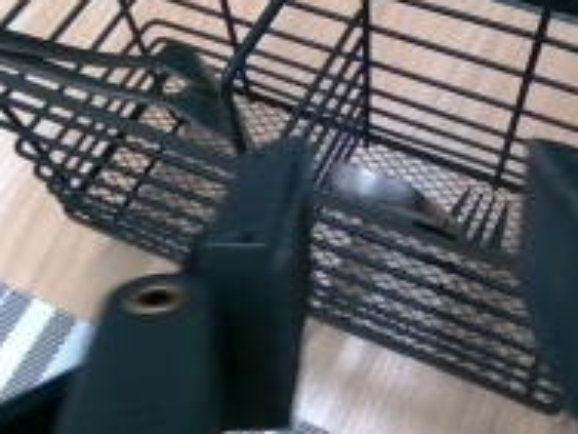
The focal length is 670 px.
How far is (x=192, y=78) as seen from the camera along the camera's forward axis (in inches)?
9.58

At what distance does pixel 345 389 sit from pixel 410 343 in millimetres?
31

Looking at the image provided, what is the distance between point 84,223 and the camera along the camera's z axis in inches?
11.72

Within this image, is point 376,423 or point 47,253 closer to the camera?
point 376,423

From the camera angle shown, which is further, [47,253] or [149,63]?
[47,253]

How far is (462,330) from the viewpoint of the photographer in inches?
10.24

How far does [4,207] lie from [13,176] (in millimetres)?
16

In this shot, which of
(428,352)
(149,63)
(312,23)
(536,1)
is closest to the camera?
(536,1)

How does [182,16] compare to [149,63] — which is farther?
[182,16]

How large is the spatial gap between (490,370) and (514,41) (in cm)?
17.1

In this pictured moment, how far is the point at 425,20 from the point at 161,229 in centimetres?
17.2

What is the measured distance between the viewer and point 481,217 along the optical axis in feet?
0.92

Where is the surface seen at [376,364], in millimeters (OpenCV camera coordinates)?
(35, 58, 261)

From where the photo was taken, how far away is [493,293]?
265 mm

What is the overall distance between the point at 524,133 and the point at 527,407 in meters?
0.13

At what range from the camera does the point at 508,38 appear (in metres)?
0.33

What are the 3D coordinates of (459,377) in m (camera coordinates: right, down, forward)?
(0.066, 0.062, 0.253)

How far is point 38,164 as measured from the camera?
0.25 m

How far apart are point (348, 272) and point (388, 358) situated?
0.130 feet

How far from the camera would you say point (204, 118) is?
9.17 inches

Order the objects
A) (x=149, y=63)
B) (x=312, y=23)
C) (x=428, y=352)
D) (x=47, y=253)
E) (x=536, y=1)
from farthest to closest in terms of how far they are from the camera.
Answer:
1. (x=312, y=23)
2. (x=47, y=253)
3. (x=428, y=352)
4. (x=149, y=63)
5. (x=536, y=1)

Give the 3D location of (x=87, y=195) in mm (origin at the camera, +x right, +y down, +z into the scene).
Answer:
(-81, -9, 285)

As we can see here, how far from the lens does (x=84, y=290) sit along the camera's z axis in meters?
0.29
